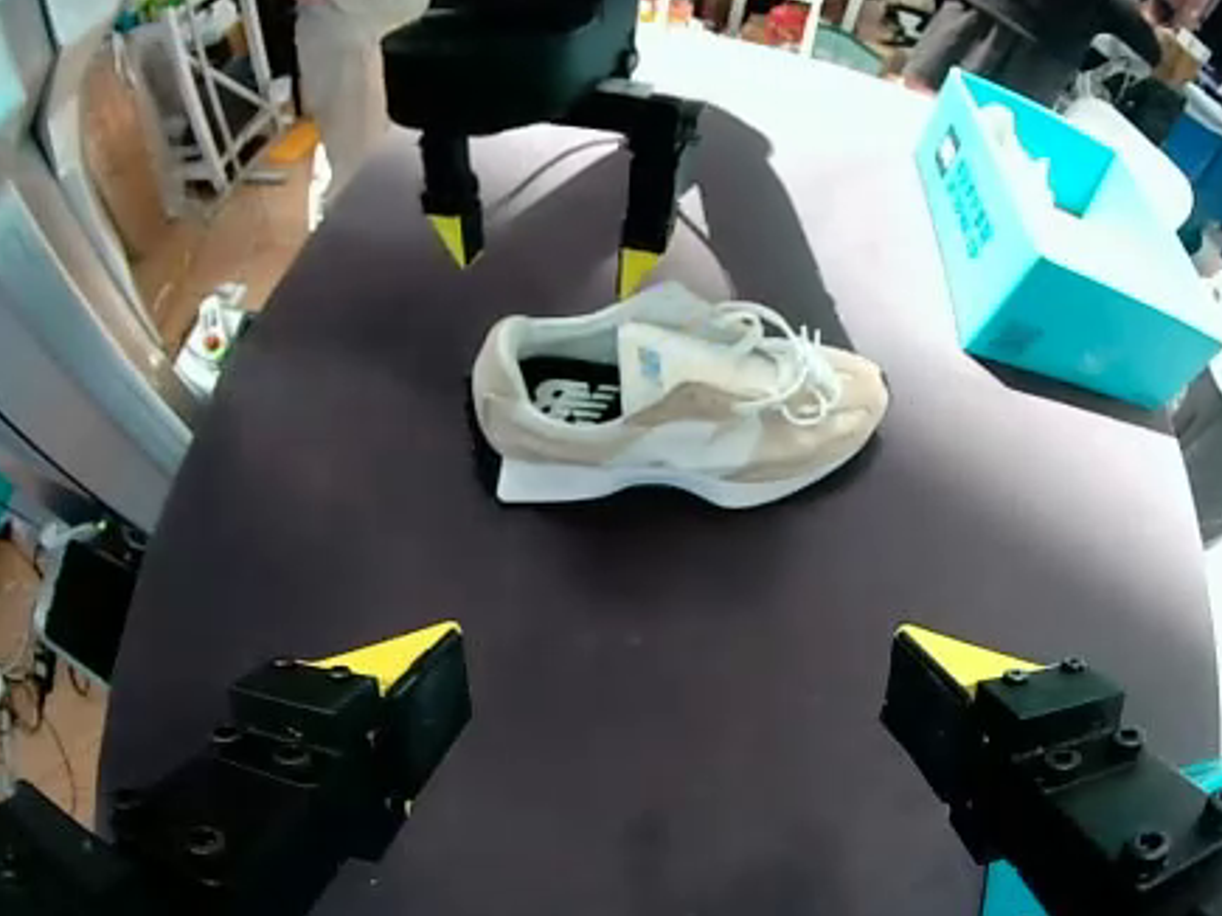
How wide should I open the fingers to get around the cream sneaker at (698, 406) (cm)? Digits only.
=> 12.9
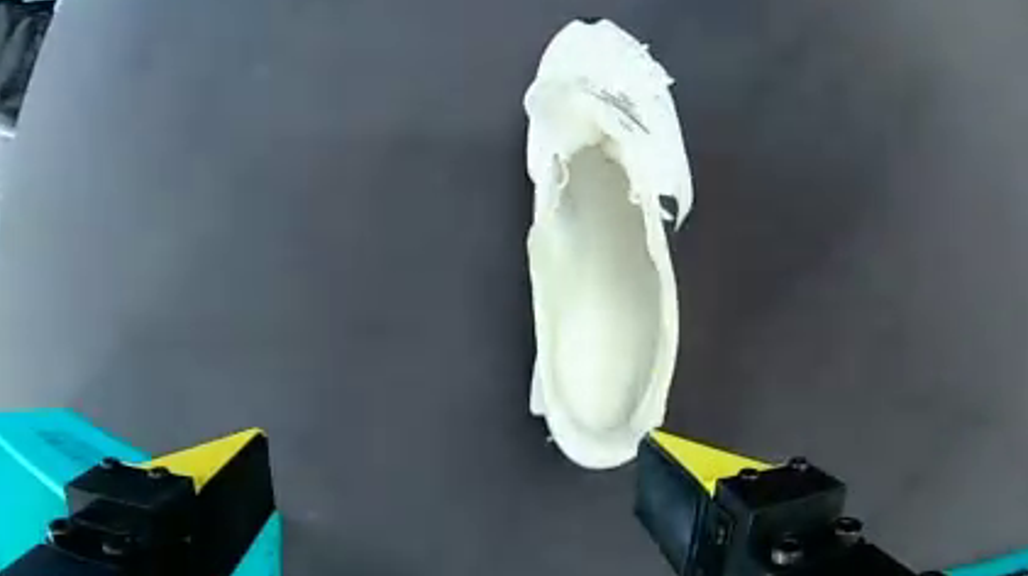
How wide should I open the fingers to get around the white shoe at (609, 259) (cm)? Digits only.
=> 7.3
